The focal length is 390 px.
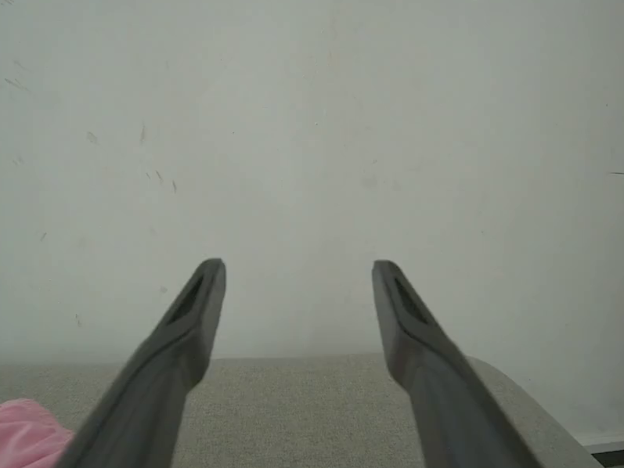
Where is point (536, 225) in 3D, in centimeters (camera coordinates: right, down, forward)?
(34.7, -1.3, 60.2)

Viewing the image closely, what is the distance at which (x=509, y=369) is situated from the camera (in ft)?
2.237

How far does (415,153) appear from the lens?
54.3 cm

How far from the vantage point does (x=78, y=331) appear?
1.853ft

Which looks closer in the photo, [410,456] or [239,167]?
[410,456]

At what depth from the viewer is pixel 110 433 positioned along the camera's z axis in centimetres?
6.2

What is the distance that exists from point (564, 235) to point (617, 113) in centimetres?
19.4

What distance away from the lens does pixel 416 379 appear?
7.9 cm

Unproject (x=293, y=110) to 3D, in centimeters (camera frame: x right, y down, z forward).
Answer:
(-2.6, -16.4, 50.5)

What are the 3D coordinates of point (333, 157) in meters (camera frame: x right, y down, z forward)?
(0.029, -0.106, 0.531)

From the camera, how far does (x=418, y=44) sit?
0.498 meters

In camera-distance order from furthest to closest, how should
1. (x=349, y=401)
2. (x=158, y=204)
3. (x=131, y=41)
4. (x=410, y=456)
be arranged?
(x=158, y=204) > (x=131, y=41) > (x=349, y=401) > (x=410, y=456)

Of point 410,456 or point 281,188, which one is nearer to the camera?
point 410,456

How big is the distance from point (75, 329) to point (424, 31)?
0.648m

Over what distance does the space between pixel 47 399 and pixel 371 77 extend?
1.716 ft

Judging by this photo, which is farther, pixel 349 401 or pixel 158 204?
pixel 158 204

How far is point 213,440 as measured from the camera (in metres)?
0.338

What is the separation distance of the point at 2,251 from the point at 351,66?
21.24 inches

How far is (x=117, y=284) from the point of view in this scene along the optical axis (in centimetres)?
54.9

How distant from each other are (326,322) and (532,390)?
406 millimetres

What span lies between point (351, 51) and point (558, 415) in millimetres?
743

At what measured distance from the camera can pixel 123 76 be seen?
465mm

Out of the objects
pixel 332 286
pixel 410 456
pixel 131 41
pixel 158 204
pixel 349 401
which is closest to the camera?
pixel 410 456
